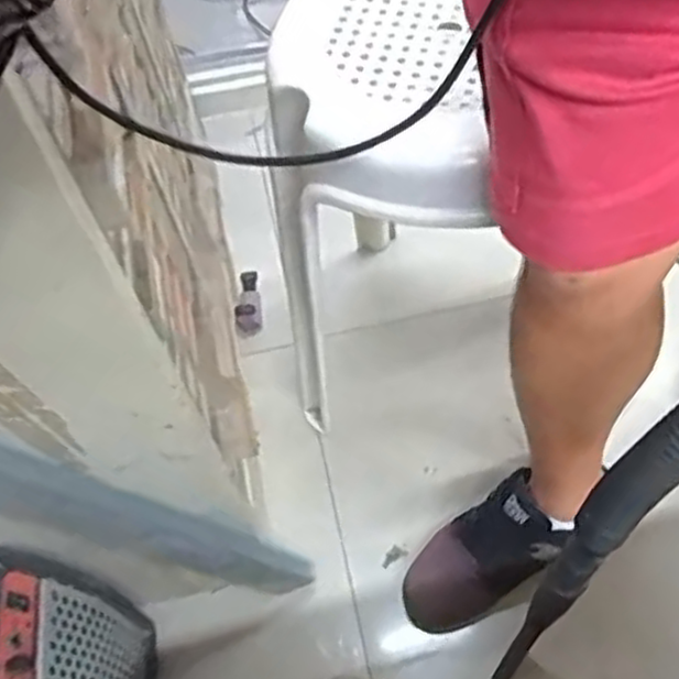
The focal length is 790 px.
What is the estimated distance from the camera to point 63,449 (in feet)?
2.10

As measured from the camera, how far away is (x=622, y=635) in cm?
80.2

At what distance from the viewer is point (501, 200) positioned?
559 mm

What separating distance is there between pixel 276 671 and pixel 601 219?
58.9 cm

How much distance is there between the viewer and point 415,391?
101.7 centimetres

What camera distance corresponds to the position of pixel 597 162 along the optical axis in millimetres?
488

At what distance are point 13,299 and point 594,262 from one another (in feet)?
1.20

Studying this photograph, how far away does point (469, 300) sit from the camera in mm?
1092

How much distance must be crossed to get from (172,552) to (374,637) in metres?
0.26

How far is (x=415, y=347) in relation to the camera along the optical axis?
1059 millimetres

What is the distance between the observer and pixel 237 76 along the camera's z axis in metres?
1.40

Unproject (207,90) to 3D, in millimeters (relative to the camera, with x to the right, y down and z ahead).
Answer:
(-195, -379, 1361)

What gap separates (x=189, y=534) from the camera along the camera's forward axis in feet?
2.42

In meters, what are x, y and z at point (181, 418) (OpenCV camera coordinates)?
(-0.121, 0.065, 0.643)

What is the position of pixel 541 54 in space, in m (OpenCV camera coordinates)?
(0.117, -0.158, 0.465)

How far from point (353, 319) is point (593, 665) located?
54.5cm

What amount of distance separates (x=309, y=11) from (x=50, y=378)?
40.1 centimetres
